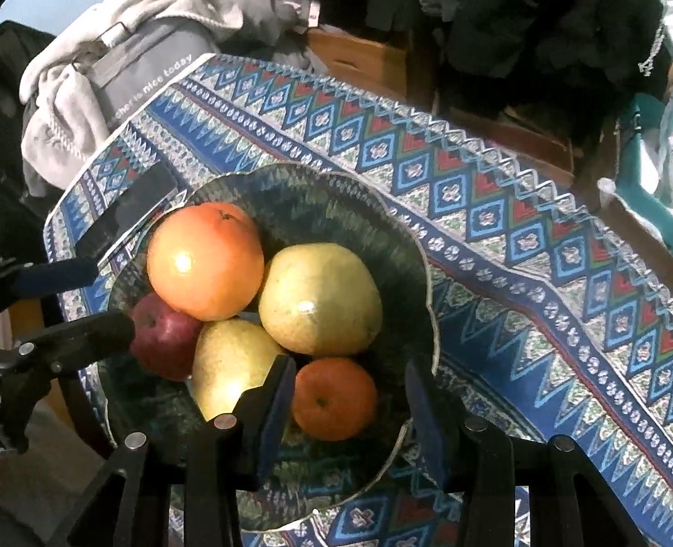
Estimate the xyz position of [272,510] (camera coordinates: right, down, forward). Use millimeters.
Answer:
(-44, 155, 157)

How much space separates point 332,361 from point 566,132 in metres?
0.681

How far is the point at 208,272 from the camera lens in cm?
13.7

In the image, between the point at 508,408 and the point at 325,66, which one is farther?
the point at 325,66

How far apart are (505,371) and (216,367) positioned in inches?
6.28

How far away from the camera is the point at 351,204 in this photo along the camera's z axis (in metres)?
0.235

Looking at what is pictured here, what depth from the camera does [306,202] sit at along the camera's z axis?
0.256 m

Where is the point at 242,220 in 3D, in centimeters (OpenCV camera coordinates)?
(-6.5, -3.7, 20.5)

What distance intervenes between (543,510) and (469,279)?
164mm

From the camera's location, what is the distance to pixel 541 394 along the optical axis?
145mm

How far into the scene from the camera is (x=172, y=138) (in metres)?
0.333

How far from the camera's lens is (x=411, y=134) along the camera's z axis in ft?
0.800

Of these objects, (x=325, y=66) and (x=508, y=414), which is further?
(x=325, y=66)

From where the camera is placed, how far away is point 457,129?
0.763ft

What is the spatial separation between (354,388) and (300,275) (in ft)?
0.207

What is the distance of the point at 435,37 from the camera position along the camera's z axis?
39.0 cm

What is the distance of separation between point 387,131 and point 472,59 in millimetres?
237

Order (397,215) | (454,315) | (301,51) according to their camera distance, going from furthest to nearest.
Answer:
1. (301,51)
2. (397,215)
3. (454,315)

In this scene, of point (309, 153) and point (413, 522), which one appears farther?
point (309, 153)

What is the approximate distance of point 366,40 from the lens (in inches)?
22.96

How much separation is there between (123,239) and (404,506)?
1.158 ft

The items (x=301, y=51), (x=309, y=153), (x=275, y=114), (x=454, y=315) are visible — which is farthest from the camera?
(x=301, y=51)

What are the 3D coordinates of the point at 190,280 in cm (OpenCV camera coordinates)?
(-7.0, 0.3, 13.7)
